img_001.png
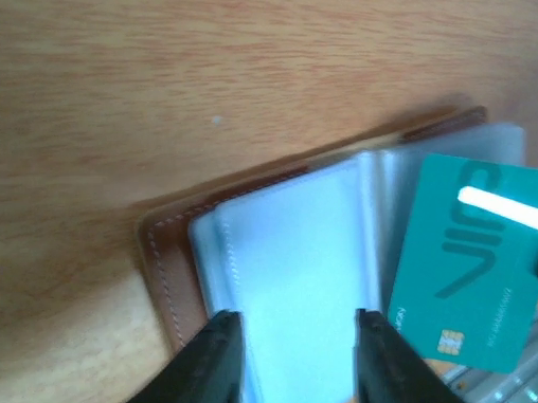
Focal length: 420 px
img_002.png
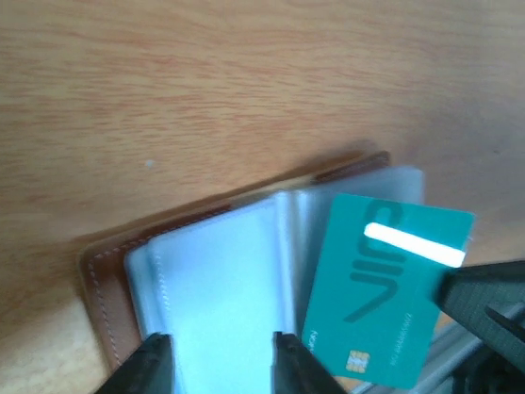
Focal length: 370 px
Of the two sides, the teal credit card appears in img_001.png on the right.
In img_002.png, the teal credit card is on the right.
